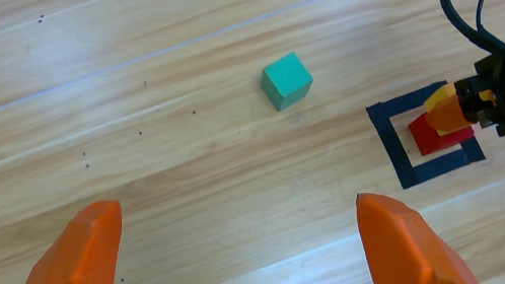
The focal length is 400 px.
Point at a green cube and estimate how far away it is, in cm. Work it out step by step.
Pixel: (286, 81)
Edges: (265, 95), (306, 68)
Apparent size = √((306 - 265)² + (95 - 68)²) = 49 px
Physical size ≈ 5.3 cm
Depth = focal length · physical size / apparent size = 400 · 5.3 / 49 = 43.3 cm
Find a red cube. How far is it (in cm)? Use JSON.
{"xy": [434, 137], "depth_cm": 41.3}
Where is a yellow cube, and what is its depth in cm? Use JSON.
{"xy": [436, 97], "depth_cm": 37.3}
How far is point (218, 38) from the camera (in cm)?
48.5
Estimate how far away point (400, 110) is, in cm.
45.8
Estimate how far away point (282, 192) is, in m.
0.444
